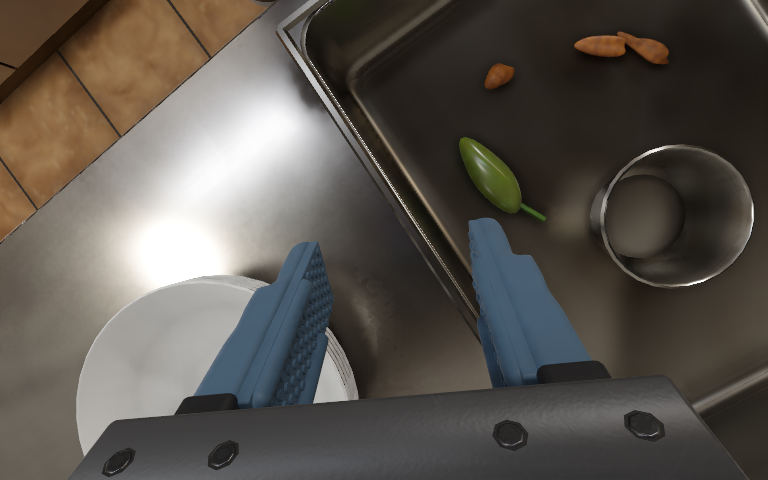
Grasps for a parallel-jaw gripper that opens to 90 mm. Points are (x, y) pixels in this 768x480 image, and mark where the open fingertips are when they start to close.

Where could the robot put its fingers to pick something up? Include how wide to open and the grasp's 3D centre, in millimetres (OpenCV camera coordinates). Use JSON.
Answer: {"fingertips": [[473, 66], [524, 90]], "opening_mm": 37, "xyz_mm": [76, -107, 262]}

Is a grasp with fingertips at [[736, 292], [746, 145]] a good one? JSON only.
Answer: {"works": false, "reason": "slips"}

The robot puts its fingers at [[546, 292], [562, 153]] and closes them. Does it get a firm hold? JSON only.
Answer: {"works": false, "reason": "slips"}

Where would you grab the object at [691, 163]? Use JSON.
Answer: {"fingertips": [[632, 284], [643, 146]]}

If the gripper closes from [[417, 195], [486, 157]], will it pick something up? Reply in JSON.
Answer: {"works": false, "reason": "finger_hits_object"}

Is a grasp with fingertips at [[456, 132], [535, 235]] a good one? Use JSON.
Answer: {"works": true}

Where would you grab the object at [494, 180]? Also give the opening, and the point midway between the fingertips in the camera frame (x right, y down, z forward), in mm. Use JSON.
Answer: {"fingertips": [[465, 203], [524, 164]], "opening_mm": 45, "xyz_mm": [74, -37, 264]}

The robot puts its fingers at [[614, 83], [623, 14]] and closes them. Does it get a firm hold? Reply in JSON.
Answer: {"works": true}

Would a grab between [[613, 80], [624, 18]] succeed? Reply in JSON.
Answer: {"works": true}

